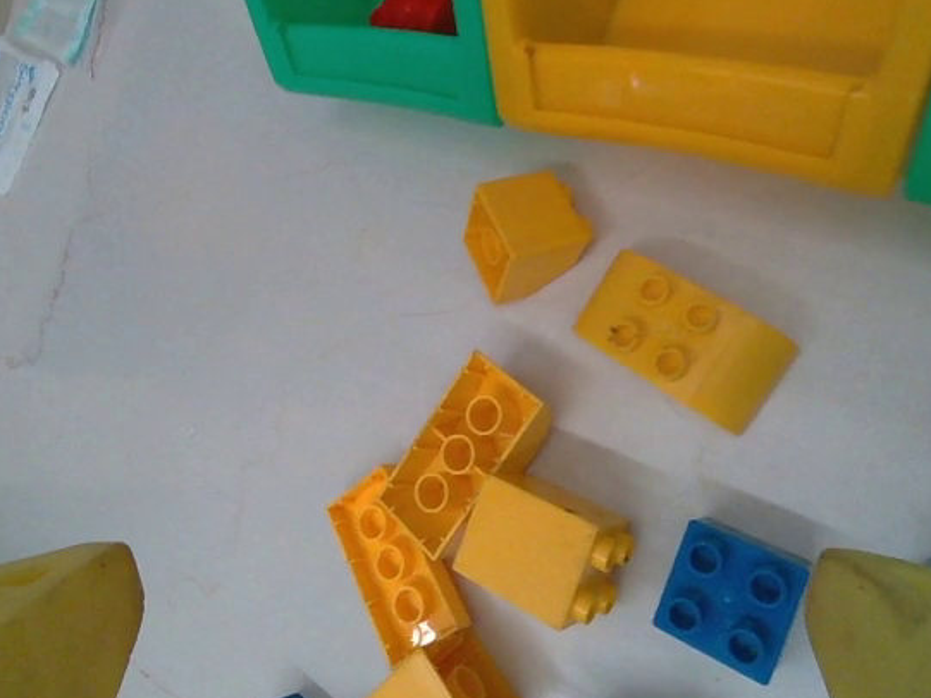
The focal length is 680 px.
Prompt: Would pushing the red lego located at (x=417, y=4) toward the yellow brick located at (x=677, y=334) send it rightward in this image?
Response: Yes.

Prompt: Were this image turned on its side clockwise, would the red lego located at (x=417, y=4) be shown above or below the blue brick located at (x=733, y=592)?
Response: Above.

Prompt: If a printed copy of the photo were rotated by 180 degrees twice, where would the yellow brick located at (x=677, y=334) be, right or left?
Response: Right.

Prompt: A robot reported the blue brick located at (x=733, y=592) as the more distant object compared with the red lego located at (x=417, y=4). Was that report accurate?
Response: No.

